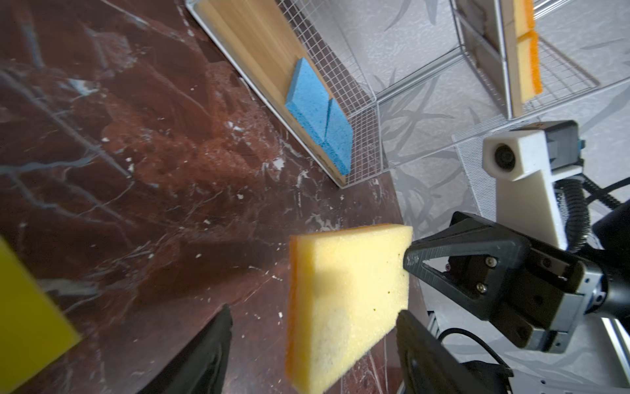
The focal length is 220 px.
Best lateral move for the gripper to line up with the pale yellow sponge at (x=348, y=296): right.
best vertical move in the frame to get closer to the blue sponge at (x=307, y=97): up
the depth move for the pale yellow sponge at (x=348, y=296) to reach the blue sponge at (x=307, y=97), relative to the camera, is farther
The answer for where the pale yellow sponge at (x=348, y=296) is vertically in the image relative to the blue sponge at (x=307, y=97) is down.
